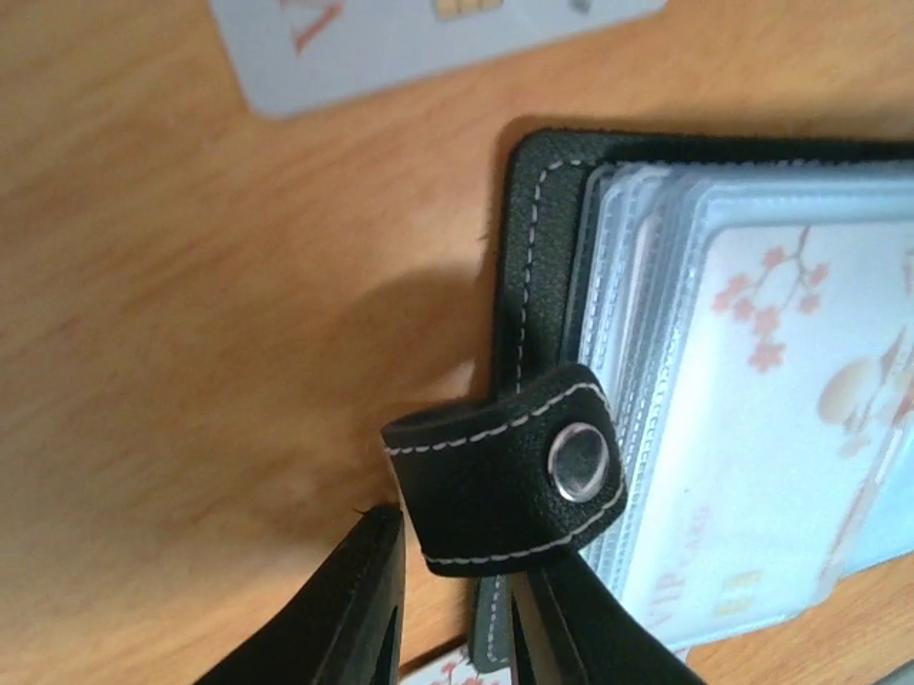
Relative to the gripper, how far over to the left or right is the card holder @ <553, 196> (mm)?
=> 13 mm to the right.
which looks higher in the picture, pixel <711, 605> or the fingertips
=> The fingertips.
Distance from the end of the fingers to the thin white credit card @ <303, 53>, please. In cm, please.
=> 7.6 cm.
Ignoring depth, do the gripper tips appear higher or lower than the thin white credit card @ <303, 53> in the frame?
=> Lower.
